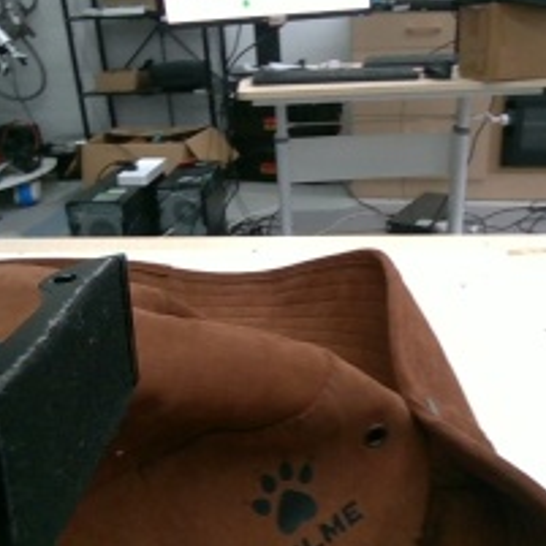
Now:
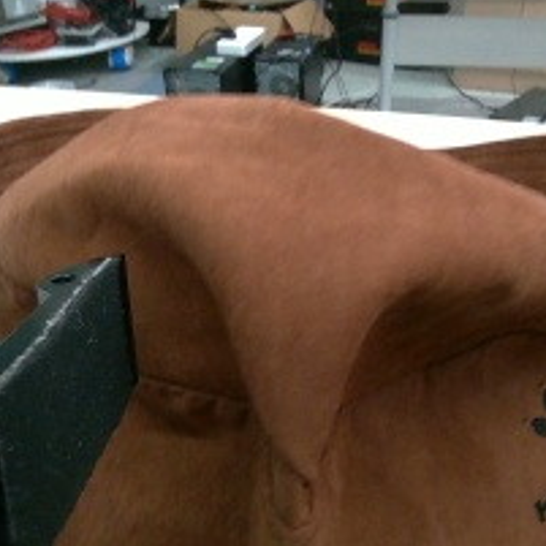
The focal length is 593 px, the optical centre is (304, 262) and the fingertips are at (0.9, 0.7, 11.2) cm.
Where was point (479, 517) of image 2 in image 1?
out of view
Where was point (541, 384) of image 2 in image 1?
[258, 471]
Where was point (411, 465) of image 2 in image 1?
out of view
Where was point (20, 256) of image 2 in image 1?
out of view
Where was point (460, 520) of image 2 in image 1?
out of view
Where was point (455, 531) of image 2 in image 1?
out of view
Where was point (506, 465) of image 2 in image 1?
[228, 543]
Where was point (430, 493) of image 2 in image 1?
out of view
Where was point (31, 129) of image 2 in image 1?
out of view
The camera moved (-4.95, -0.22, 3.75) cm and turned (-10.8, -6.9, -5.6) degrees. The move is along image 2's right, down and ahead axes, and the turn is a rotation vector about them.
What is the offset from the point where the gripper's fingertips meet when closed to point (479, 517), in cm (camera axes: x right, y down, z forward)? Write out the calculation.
Same point in image 1: out of view, so can't triangulate
Depth ≈ 12.3 cm
Right of the camera = (x − centre x) × depth ÷ focal length = (479 − 304) × 12.3 ÷ 593 = 3.6 cm
Down from the camera = (y − centre y) × depth ÷ focal length = (517 − 262) × 12.3 ÷ 593 = 5.3 cm
From the fingertips = (right, down, depth) − fingertips = (3.6, 5.3, 12.3) − (0.9, 0.7, 11.2) = (2.7, 4.6, 1.1) cm
Is that point where the fingertips would close? no
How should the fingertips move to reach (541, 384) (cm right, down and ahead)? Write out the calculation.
Same point in image 1: (258, 471)
Lens distortion: small
Without the rotation = (258, 471) rotated by (10.8, 6.9, 5.6) degrees = (316, 350)
Disparity in x = 316 − 541 = -225 px
Pixels from centre = 316 − 304 = 12 px
Depth = (focal length × move right − pixels from centre × move ahead) ÷ disparity = (593 × (-4.95) − 12 × 3.75) ÷ (-225) = (-2935.35 − 45) ÷ (-225) = -2980.35 ÷ (-225) = 13.2 cm
Right of the camera = (x − centre x) × depth ÷ focal length = (541 − 304) × 13.2 ÷ 593 = 5.3 cm
Down from the camera = (y − centre y) × depth ÷ focal length = (384 − 262) × 13.2 ÷ 593 = 2.7 cm
From the fingertips = (right, down, depth) − fingertips = (5.3, 2.7, 13.2) − (0.9, 0.7, 11.2) = (4.4, 2.0, 2.0) cm
Is that point where the fingertips would close? no
